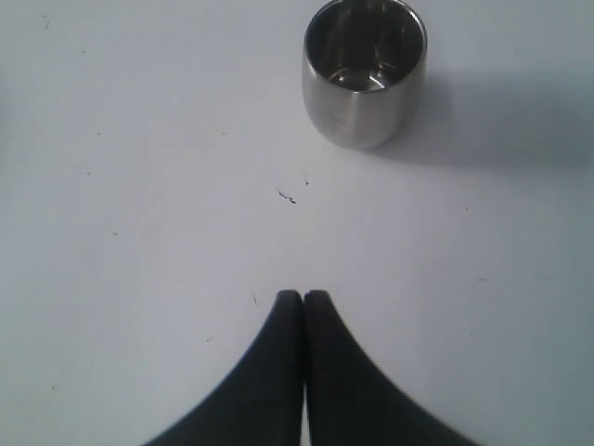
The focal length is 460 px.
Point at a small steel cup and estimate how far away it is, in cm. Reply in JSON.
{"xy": [366, 45], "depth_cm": 29.8}
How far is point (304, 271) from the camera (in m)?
0.29
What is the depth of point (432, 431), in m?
0.06
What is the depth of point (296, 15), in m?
0.37
